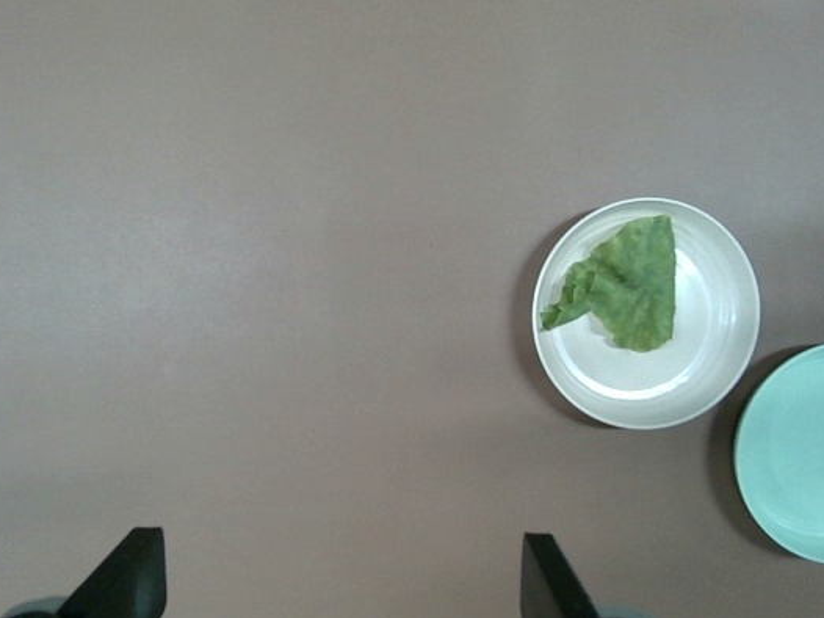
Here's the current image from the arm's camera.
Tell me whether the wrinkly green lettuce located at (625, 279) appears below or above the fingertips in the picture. Above
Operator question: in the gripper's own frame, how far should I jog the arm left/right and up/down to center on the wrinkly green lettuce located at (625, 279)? 218 mm right, 76 mm up
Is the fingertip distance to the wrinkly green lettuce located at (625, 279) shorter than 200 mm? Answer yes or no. No
